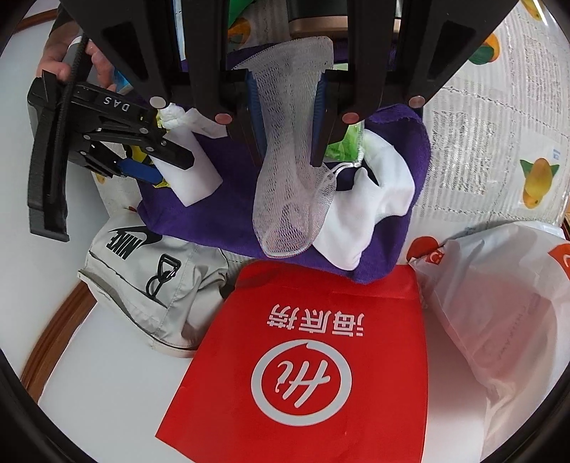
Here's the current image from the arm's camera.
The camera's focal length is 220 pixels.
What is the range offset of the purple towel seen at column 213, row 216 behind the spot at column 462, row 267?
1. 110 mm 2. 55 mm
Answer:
1
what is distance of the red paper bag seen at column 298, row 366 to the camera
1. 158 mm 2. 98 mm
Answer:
1
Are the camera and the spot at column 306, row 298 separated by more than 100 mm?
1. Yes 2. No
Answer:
1
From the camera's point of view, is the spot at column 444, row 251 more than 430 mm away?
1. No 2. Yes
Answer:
1
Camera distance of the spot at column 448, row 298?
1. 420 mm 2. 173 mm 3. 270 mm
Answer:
2
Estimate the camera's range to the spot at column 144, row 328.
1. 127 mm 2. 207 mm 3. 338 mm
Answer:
2
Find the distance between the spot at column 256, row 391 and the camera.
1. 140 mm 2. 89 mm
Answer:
1
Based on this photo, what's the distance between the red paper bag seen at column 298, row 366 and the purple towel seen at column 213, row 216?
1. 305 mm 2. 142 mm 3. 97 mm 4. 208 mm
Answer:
4
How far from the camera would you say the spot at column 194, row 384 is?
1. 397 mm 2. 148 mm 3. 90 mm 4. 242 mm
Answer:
2
